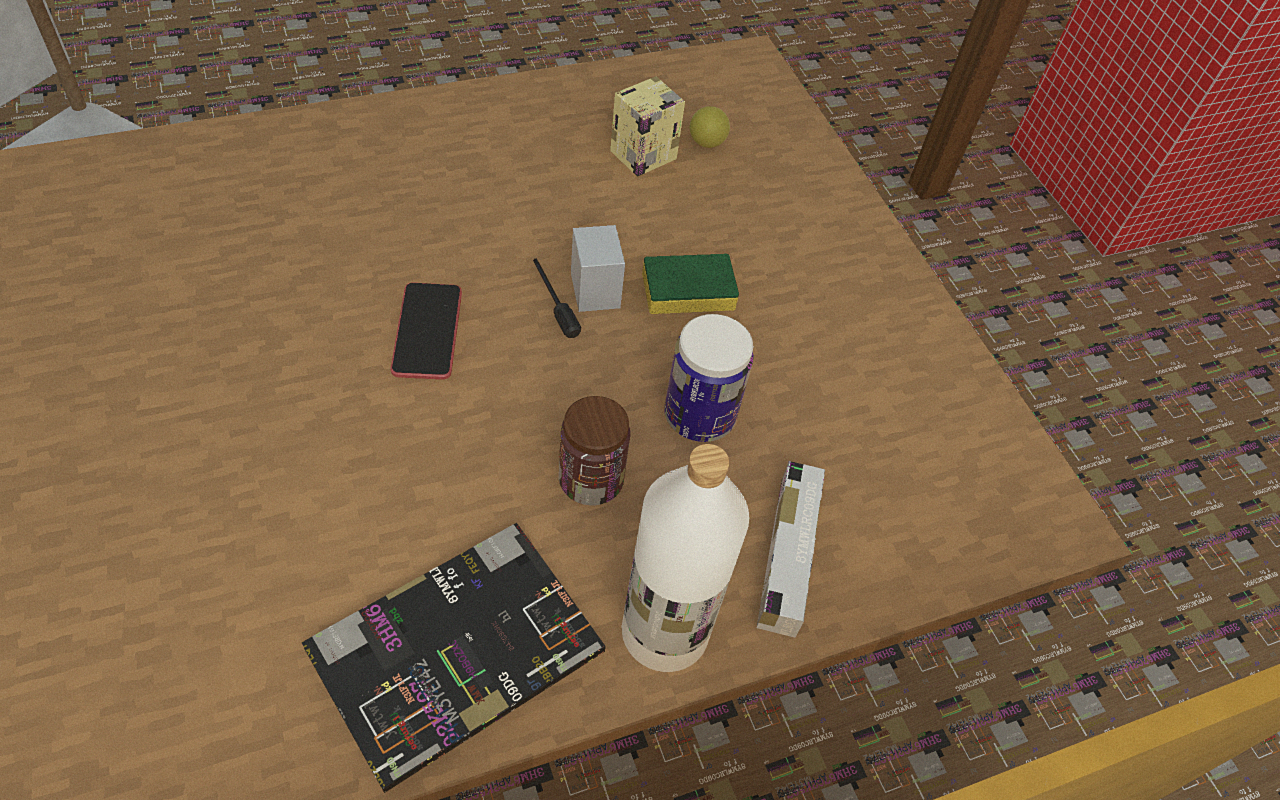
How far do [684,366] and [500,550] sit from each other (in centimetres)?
26.9

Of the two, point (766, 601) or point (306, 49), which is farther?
point (306, 49)

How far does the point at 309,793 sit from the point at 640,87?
944 millimetres

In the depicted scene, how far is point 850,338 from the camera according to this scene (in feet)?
4.20

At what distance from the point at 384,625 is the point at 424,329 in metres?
0.38

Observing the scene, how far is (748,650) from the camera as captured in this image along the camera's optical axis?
1024 millimetres

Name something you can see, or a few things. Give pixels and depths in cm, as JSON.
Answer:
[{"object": "jar", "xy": [593, 450], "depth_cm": 102.0}, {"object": "ball", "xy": [709, 127], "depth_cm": 142.6}]

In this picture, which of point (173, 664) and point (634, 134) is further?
point (634, 134)

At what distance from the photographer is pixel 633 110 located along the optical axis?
4.435 ft

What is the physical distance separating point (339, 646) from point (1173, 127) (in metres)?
2.30

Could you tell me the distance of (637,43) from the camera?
3.14 metres

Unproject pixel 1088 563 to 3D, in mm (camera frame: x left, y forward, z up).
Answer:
(-486, 1118, -177)

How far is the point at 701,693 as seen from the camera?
994 millimetres

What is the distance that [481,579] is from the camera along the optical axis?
1029 millimetres

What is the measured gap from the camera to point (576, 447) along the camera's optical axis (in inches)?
40.40

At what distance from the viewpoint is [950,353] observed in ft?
4.20

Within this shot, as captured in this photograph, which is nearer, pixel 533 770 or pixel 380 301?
pixel 380 301

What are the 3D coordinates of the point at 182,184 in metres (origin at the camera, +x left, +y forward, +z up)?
(0.593, 1.336, 0.279)
